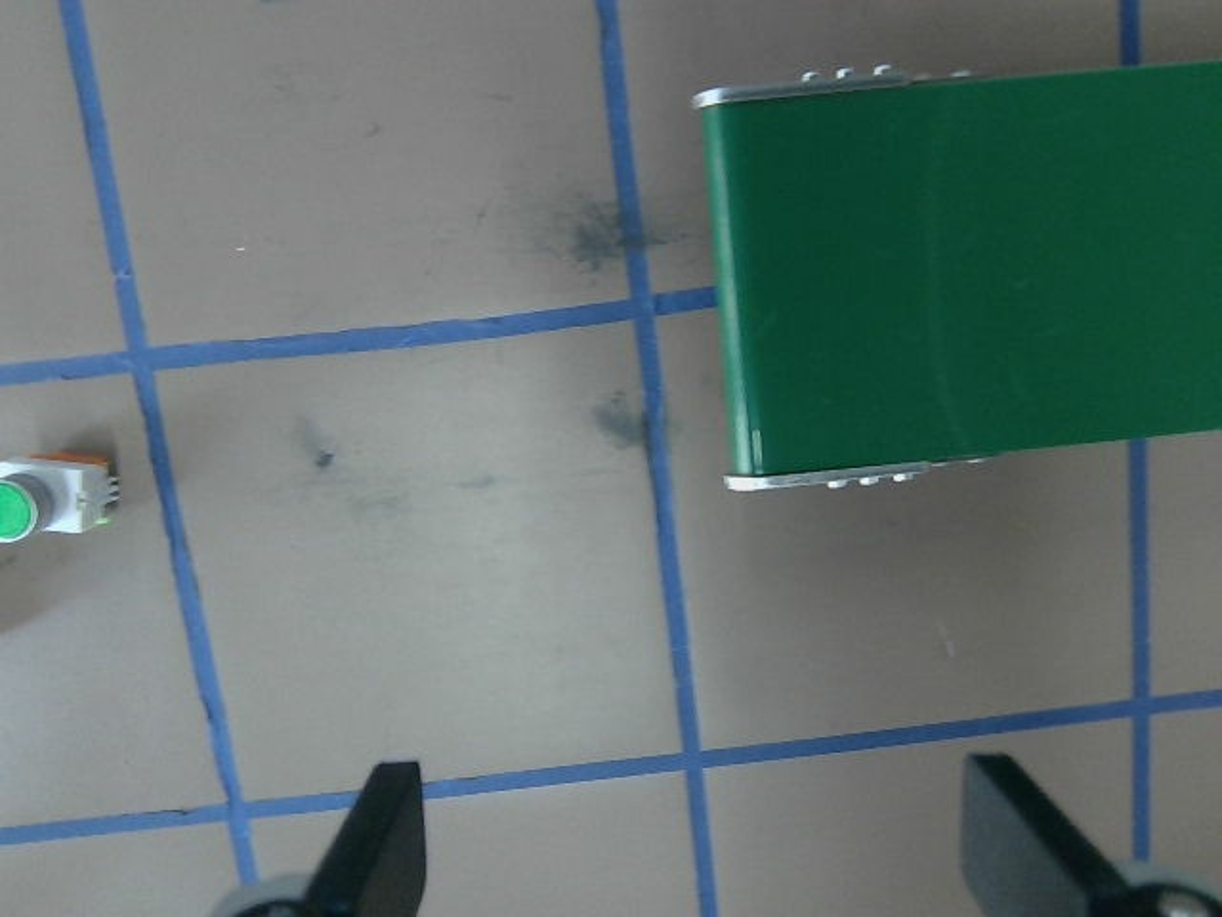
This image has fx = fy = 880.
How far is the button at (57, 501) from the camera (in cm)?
40.6
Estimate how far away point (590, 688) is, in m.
0.458
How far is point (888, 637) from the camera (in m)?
0.458
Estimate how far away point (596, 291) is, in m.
0.424
